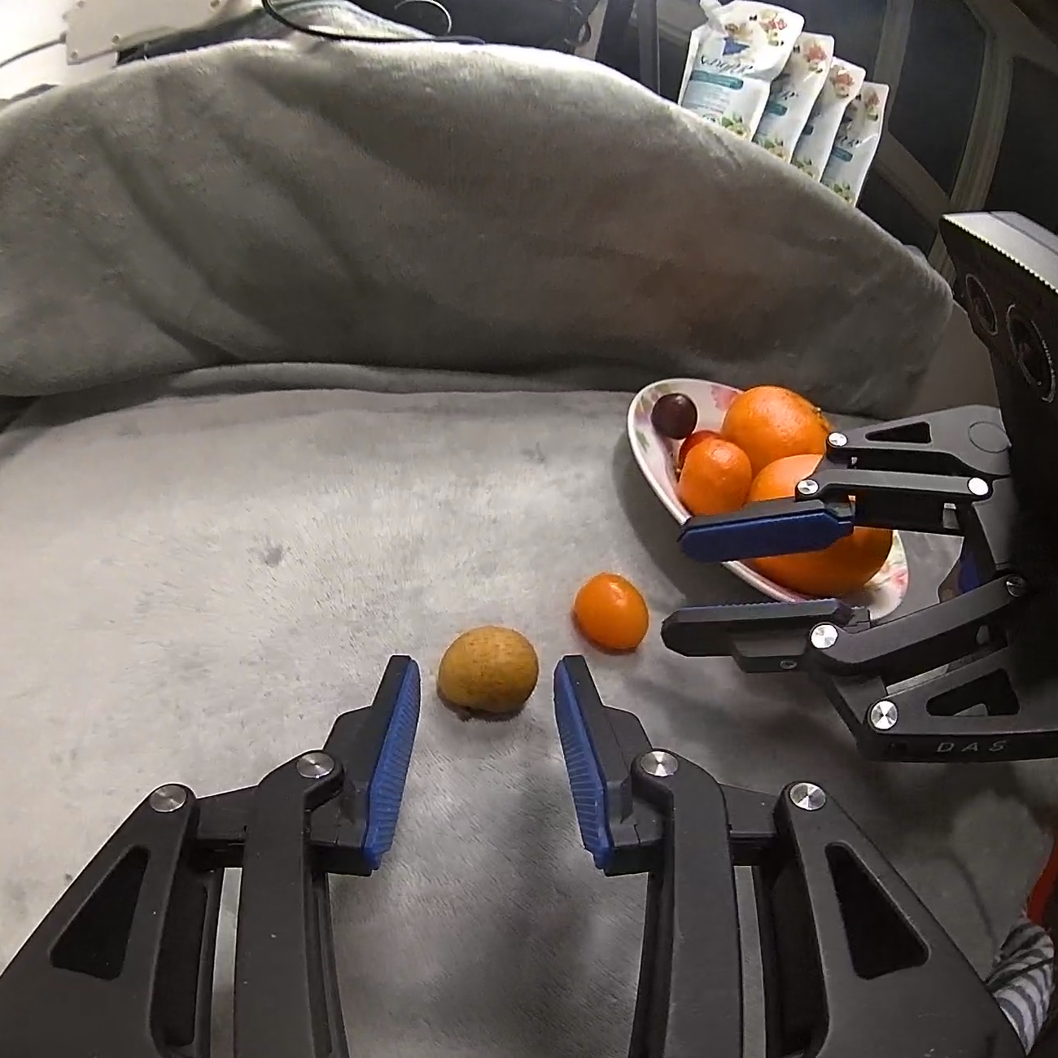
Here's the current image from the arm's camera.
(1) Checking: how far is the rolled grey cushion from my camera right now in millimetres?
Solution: 195
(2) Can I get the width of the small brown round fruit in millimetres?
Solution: 29
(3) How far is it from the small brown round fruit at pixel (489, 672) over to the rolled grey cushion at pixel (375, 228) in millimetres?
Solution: 198
